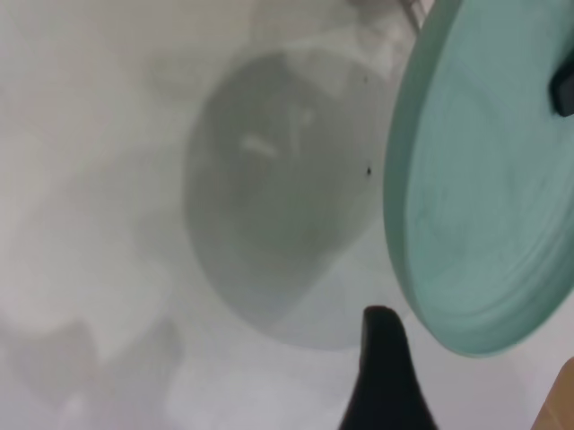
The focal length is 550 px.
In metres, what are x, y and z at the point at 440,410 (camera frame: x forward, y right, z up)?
(0.380, 0.101, -0.130)

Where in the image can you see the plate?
(484, 179)

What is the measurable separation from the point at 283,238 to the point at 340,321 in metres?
0.064

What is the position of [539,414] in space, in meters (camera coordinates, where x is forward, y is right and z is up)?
(0.441, 0.196, -0.154)

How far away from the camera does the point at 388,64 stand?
1.324 feet

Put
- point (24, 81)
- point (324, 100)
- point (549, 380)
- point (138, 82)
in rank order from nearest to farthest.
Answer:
point (24, 81)
point (138, 82)
point (324, 100)
point (549, 380)

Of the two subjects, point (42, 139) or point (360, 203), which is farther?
point (360, 203)

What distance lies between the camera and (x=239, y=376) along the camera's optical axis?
0.975 ft

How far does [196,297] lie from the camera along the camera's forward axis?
29.0 cm

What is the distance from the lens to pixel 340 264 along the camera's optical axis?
0.348 m

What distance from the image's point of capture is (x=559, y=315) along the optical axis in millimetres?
477

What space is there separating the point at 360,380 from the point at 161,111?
23.4 cm

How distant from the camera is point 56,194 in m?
0.259

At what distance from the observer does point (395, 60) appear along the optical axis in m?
0.408

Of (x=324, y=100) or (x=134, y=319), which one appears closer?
(x=134, y=319)

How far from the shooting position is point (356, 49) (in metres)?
0.386

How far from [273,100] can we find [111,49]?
0.321 feet

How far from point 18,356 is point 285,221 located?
6.15 inches
